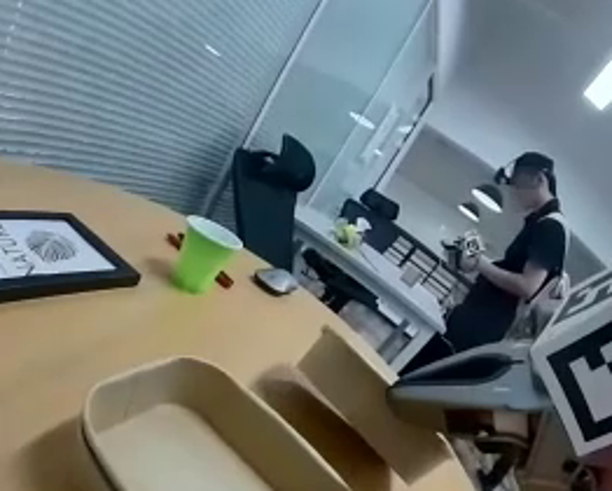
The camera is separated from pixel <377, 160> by 3.48m.
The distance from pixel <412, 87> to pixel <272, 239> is 2.37m.
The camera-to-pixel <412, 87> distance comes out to 3.12m.
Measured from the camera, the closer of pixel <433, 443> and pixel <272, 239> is pixel <433, 443>.
